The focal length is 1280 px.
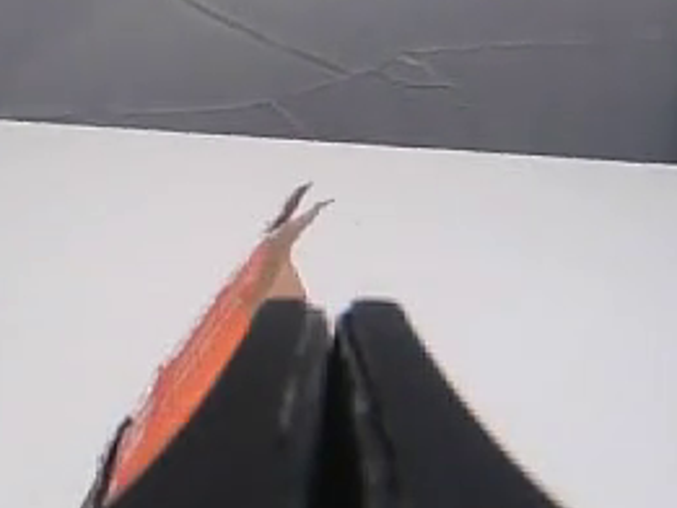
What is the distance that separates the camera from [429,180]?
682mm

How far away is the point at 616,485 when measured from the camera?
0.465 m

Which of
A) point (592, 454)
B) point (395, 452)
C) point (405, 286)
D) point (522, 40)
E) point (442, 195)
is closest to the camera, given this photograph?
point (395, 452)

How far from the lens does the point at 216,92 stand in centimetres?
100.1

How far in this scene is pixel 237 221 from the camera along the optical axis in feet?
2.084

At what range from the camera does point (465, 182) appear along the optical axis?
680mm

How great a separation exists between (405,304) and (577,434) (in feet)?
0.351

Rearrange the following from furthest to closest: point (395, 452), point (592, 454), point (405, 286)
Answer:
1. point (405, 286)
2. point (592, 454)
3. point (395, 452)

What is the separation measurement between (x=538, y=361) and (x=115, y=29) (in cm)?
56.6

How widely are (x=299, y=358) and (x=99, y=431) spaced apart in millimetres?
398

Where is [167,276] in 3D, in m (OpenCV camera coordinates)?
(-0.078, 0.010, 0.589)

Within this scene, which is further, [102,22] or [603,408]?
[102,22]

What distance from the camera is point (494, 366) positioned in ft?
1.733

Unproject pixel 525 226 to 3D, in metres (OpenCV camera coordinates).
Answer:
(0.092, -0.014, 0.636)

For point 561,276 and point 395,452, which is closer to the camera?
point 395,452

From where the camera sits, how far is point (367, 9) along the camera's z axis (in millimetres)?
954

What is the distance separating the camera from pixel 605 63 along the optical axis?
0.952 m

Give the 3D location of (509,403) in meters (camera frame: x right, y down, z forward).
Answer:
(0.066, 0.057, 0.507)

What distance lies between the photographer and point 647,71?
95.0 cm

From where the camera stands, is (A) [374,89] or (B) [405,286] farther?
(A) [374,89]

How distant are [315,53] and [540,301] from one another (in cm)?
45.3

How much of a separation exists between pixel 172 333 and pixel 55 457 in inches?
3.51

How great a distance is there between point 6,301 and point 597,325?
0.257m
